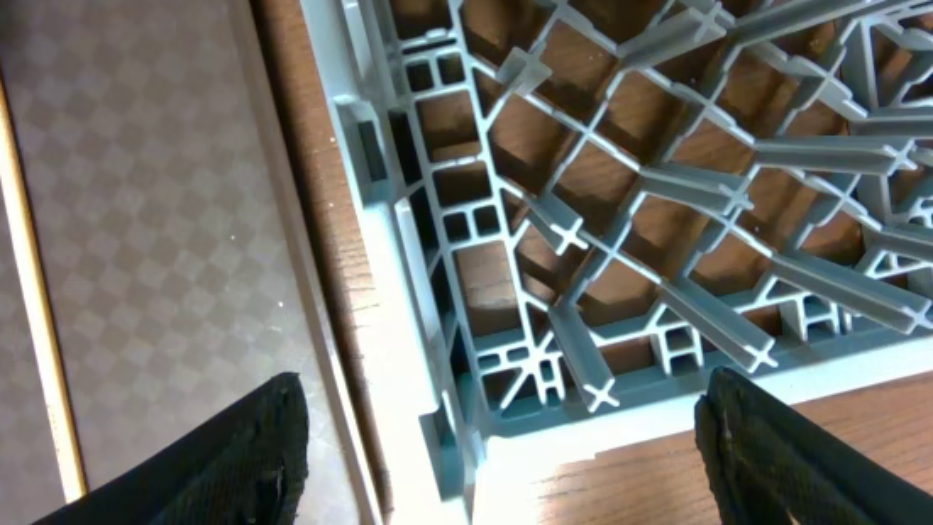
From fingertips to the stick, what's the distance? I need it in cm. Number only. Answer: 26.5
